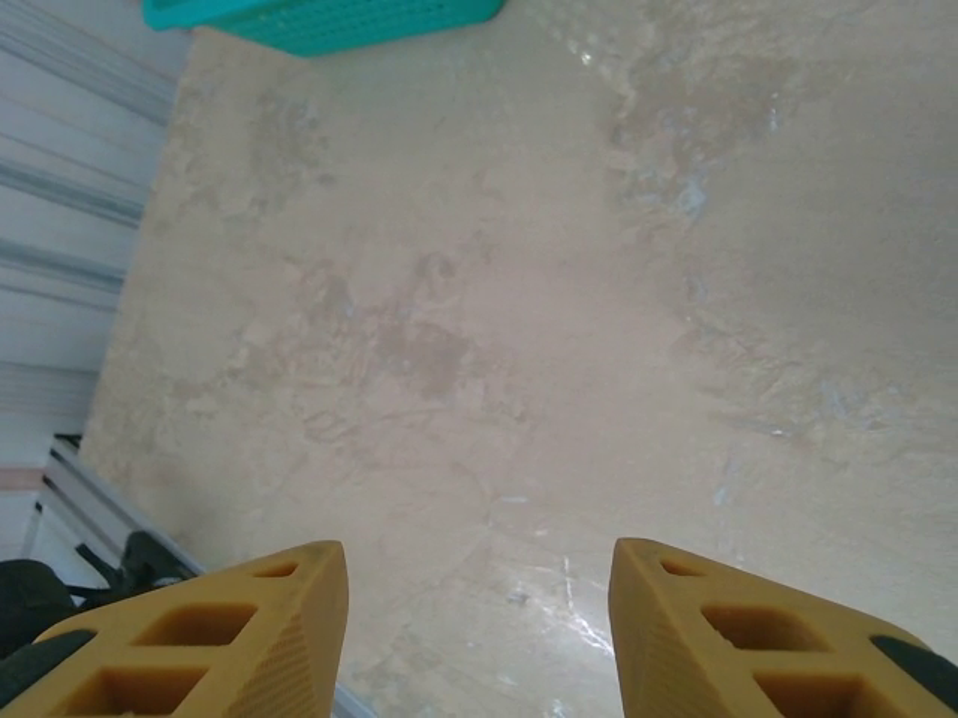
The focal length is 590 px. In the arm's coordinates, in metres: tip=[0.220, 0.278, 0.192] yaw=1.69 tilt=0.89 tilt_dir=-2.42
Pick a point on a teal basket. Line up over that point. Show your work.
Teal basket: pixel (307, 29)
Where the gripper would land: (734, 521)
Error right in the picture ~ -0.221 m
Error up in the picture ~ 0.305 m
Picture right, in the arm's axes = (cos(yaw), sin(yaw)) = (cos(1.69), sin(1.69)) = (-0.119, 0.993)
Picture up, in the arm's axes = (-sin(yaw), cos(yaw)) = (-0.993, -0.119)
Move = error right * picture right + error up * picture up = -0.221 * (-0.119, 0.993) + 0.305 * (-0.993, -0.119) = (-0.277, -0.256) m
Target = tip + move = (0.220, 0.278) + (-0.277, -0.256) = (-0.057, 0.022) m
Length of the move = sqrt((-0.277)**2 + (-0.256)**2) = 0.377 m
Lined up before the move (within 0.02 m)? 0.377 >= 0.02, so no
